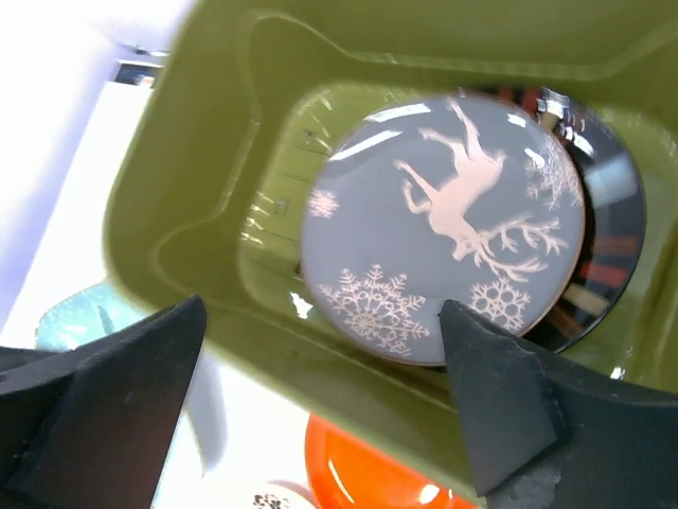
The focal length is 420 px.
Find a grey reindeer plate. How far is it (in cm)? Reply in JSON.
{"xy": [434, 207], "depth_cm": 31.3}
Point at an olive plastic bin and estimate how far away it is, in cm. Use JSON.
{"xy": [269, 80], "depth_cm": 39.1}
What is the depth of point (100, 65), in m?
0.668
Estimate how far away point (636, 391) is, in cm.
7.1
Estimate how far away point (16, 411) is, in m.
0.061
